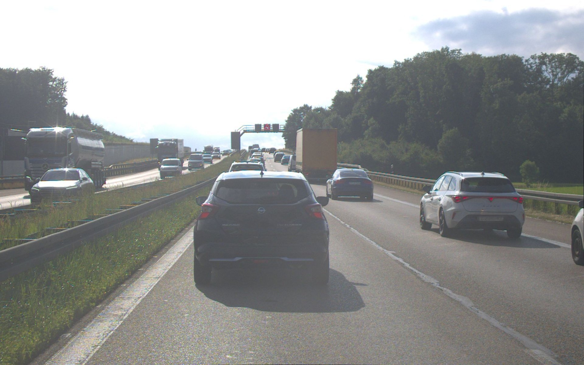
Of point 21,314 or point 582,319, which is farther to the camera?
point 582,319

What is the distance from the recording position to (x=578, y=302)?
12.0 m

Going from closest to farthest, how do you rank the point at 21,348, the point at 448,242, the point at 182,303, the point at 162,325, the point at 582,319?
1. the point at 21,348
2. the point at 162,325
3. the point at 582,319
4. the point at 182,303
5. the point at 448,242

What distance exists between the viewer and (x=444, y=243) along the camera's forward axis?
69.9 ft

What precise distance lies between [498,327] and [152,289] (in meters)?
4.66

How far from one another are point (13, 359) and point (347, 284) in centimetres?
632

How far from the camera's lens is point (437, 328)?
32.4 feet

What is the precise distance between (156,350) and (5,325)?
1245 millimetres

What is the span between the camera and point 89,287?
37.0ft

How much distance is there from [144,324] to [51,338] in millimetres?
1547

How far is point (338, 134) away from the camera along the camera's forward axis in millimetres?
76175

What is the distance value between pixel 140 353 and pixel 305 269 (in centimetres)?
468

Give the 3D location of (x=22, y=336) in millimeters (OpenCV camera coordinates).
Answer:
(-2183, 1278, 8499)

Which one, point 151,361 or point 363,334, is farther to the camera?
point 363,334

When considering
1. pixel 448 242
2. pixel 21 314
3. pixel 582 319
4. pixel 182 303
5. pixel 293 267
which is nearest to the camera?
pixel 21 314

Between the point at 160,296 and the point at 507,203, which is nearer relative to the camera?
the point at 160,296

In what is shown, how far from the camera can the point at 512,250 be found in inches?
765

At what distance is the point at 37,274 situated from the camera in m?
11.1

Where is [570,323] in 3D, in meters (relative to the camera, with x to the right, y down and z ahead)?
(2.80, 1.44, 10.42)

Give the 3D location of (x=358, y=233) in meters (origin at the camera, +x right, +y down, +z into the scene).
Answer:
(1.56, 1.23, 23.79)

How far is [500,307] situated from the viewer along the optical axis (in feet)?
37.8

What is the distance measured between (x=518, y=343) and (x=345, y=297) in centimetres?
348

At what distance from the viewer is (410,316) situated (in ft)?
35.2
